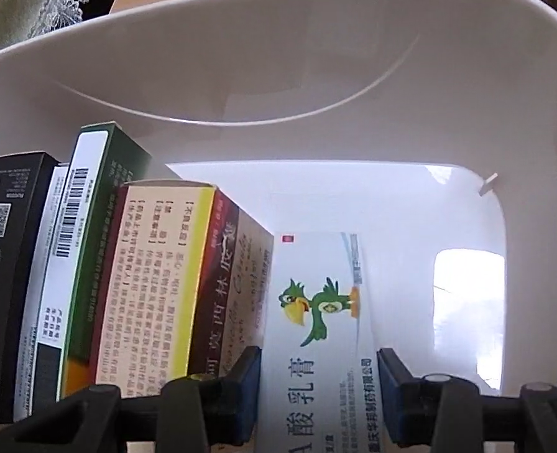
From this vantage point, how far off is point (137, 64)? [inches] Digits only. 7.2
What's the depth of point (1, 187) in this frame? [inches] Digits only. 7.6
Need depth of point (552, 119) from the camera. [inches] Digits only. 5.1
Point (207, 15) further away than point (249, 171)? No.
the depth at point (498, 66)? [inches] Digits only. 5.5
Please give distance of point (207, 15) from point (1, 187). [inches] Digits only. 5.0
